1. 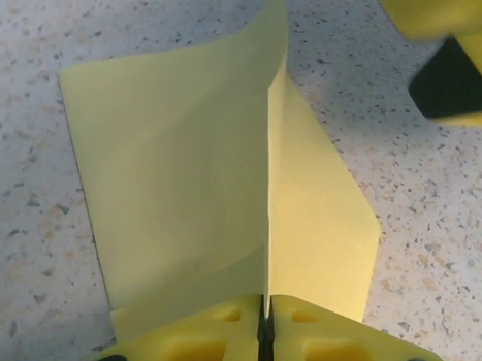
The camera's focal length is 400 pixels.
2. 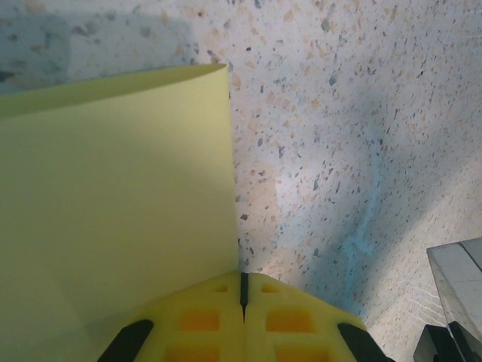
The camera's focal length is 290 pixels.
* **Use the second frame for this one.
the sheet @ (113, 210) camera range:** 5.8 cm
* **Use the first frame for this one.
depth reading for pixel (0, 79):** 14.8 cm
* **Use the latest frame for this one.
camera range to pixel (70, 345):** 6.3 cm
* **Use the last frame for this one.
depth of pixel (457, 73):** 17.5 cm
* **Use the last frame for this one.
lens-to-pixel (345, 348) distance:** 5.4 cm
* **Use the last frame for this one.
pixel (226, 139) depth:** 7.3 cm
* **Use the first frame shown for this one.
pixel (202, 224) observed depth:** 13.2 cm
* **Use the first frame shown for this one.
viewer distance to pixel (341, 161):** 16.0 cm
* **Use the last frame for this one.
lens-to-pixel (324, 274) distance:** 13.3 cm
